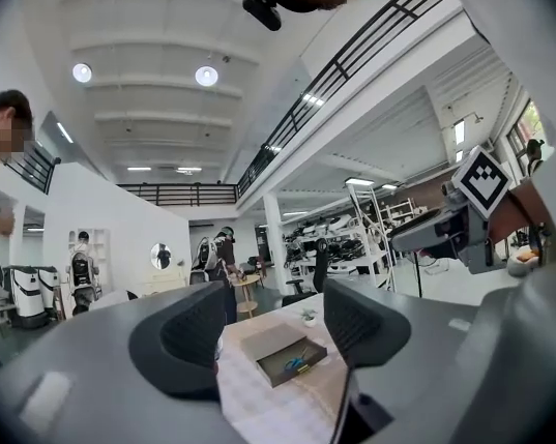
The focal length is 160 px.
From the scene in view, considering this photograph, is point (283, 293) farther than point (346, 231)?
Yes

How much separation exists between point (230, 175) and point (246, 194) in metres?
5.10

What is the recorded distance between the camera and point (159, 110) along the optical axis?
4151 millimetres

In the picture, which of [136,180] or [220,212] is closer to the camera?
[220,212]

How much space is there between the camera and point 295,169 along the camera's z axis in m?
2.63

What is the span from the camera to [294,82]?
4229 mm

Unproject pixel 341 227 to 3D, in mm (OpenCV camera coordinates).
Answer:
(914, 85, 2185)

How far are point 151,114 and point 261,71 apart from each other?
14.287 feet

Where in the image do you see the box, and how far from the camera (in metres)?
(279, 347), 0.546 metres

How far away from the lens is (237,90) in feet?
14.45

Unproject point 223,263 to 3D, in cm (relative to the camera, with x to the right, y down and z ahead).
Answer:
(-66.8, 51.6, 184.7)

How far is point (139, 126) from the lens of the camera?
431.1cm

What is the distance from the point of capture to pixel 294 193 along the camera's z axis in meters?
4.62

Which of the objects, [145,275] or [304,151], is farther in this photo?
[145,275]

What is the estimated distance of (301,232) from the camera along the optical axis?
9.759 feet

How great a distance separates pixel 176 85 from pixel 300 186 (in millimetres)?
5301

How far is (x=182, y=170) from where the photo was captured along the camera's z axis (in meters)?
7.45

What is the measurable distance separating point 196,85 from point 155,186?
12.395 ft
